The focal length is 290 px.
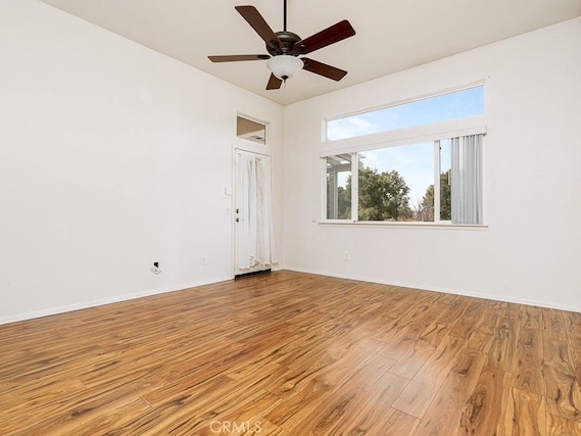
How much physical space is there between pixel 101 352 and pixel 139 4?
11.1 ft

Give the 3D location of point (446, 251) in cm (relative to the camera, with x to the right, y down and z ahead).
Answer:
(216, 46, 391)

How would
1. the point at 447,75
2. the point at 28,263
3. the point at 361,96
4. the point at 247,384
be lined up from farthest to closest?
the point at 361,96 > the point at 447,75 > the point at 28,263 > the point at 247,384

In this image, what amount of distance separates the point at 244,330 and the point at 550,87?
423cm

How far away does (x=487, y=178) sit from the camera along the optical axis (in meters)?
3.58

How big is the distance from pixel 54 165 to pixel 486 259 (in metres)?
5.12

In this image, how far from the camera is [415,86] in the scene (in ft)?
13.9

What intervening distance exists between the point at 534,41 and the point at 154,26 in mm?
4469

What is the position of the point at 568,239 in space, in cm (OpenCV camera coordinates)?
(306, 24, 307)

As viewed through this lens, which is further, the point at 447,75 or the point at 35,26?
the point at 447,75

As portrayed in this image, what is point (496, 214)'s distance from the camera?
11.5 ft

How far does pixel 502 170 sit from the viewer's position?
11.4ft

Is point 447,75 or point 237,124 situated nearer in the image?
point 447,75

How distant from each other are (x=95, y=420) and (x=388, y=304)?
2.83 meters

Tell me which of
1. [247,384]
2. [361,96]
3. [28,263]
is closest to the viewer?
[247,384]

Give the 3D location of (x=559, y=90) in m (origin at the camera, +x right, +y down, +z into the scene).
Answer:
(3.02, -1.43, 3.13)

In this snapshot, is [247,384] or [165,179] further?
[165,179]

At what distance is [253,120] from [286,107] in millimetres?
822

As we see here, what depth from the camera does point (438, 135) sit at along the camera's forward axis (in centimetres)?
397

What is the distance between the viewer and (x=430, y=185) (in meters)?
4.12

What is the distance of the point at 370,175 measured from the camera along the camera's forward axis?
479 centimetres

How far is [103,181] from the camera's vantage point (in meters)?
3.56

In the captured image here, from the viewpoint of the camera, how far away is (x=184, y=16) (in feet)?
11.0
